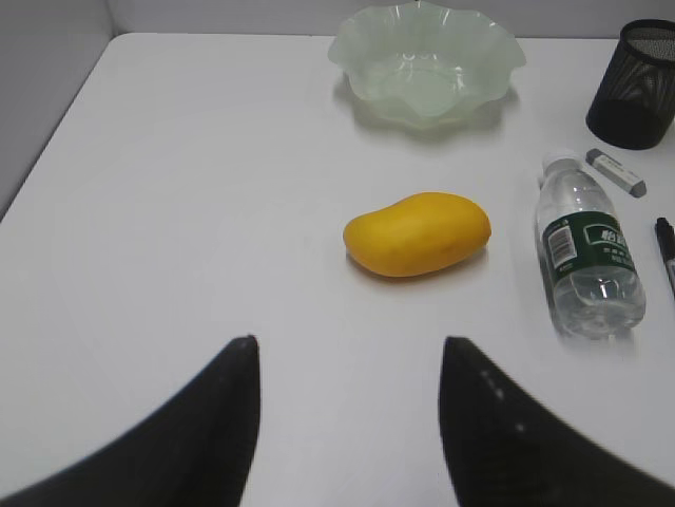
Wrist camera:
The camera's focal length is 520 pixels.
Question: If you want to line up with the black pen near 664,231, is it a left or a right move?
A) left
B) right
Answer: B) right

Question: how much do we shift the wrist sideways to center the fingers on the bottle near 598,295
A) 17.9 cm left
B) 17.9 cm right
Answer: B) 17.9 cm right

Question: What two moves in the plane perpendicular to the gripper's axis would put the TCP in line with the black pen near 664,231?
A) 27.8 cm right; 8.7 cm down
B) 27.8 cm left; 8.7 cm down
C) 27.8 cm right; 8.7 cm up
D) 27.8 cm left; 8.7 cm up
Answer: A) 27.8 cm right; 8.7 cm down

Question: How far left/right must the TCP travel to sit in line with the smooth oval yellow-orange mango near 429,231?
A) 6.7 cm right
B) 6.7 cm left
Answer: A) 6.7 cm right

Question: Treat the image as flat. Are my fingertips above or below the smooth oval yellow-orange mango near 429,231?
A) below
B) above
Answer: A) below

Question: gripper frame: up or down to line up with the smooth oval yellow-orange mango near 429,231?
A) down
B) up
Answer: A) down

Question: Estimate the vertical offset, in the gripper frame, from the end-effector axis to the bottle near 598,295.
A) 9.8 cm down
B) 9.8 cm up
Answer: A) 9.8 cm down

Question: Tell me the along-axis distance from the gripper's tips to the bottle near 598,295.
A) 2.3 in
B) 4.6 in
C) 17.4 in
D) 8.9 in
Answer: D) 8.9 in

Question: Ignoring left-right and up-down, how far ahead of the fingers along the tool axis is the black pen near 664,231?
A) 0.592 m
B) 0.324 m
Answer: B) 0.324 m

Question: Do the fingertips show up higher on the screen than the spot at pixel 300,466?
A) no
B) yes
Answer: B) yes

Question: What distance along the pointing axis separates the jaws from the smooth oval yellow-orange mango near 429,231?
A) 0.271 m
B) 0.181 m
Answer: A) 0.271 m

